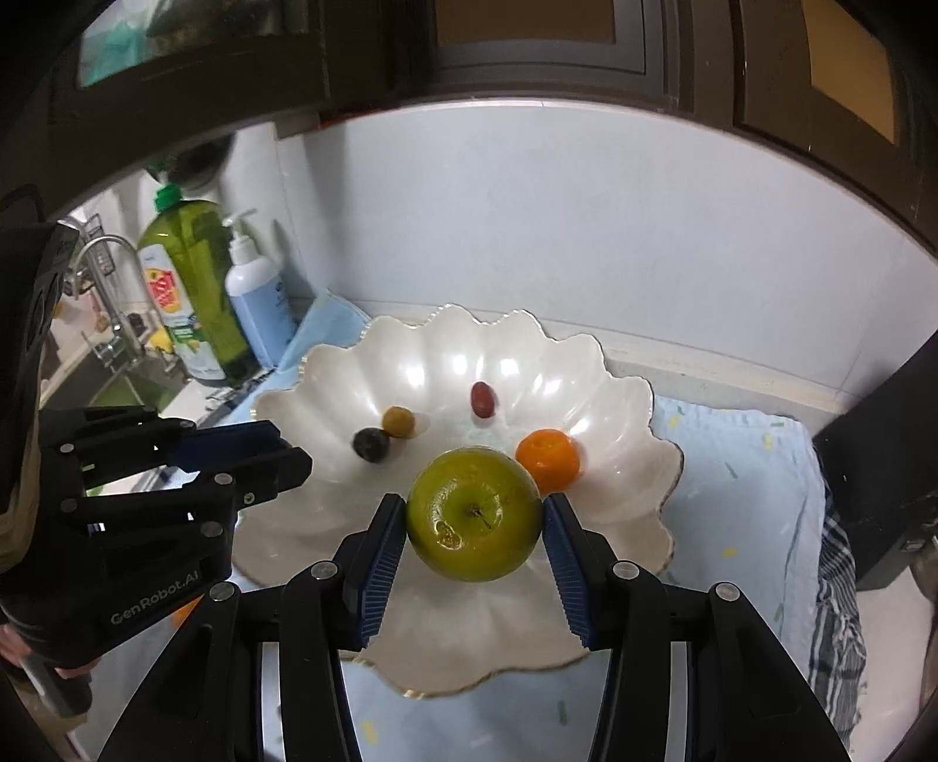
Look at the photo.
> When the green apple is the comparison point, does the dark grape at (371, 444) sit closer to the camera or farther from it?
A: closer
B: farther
B
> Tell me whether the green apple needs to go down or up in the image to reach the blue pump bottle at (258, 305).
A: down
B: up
B
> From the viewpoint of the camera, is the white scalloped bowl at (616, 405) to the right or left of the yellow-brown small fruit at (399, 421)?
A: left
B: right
B
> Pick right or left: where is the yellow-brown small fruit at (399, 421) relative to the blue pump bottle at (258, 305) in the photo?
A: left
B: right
B
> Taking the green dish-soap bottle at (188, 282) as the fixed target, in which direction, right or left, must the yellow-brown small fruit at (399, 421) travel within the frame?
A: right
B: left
B
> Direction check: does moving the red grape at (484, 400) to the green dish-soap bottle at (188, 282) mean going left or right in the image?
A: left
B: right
A
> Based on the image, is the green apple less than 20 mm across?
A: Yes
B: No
B
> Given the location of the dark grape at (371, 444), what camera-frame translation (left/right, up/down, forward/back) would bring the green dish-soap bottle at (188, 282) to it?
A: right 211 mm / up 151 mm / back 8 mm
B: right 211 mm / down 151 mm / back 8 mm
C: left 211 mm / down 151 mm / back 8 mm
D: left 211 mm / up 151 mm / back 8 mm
B
